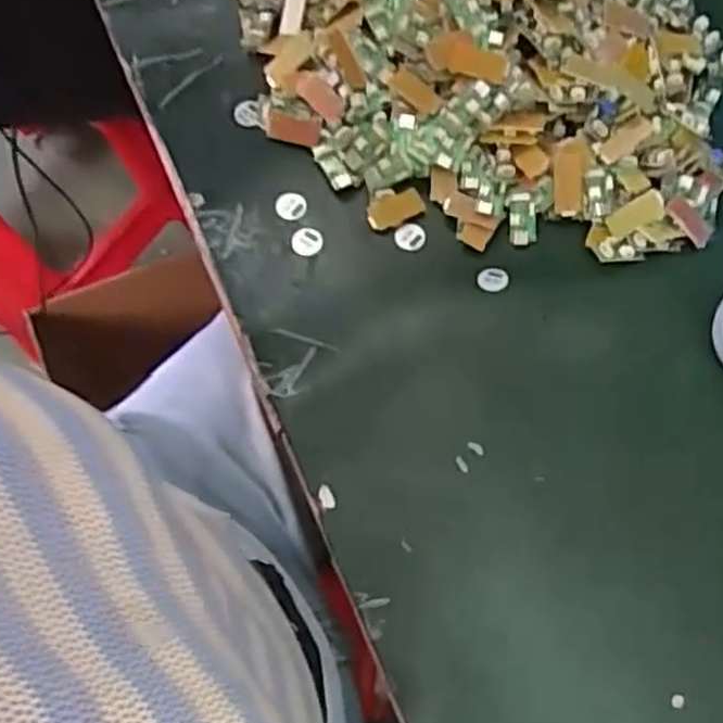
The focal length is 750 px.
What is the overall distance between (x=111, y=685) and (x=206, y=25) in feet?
1.390

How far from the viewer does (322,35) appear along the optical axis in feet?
1.546

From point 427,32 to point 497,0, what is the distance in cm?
4.4

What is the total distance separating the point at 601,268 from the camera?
0.412 metres

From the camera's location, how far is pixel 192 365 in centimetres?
60.4

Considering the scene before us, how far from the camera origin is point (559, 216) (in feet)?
1.415

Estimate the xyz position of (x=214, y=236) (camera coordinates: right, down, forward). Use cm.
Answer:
(-7.9, -6.7, 45.3)

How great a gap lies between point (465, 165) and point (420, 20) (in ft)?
0.271

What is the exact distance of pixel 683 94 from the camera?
17.65 inches

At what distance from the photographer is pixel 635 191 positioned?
417 mm

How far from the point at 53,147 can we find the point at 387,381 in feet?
4.269

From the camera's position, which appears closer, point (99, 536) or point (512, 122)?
point (99, 536)

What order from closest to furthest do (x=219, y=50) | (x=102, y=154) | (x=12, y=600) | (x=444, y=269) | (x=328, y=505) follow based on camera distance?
1. (x=12, y=600)
2. (x=328, y=505)
3. (x=444, y=269)
4. (x=219, y=50)
5. (x=102, y=154)

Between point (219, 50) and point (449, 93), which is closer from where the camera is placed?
point (449, 93)

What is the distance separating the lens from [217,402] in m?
0.584

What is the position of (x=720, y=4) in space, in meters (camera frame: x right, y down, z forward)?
(0.236, -0.230, 0.497)

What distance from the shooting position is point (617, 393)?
383 millimetres

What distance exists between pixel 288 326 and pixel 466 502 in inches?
5.29

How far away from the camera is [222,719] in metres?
0.231

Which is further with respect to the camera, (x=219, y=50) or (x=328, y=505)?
(x=219, y=50)

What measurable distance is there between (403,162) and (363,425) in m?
0.156

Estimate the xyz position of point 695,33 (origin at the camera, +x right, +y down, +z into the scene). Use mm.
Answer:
(211, -203, 477)

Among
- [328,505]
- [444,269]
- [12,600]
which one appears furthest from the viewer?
[444,269]
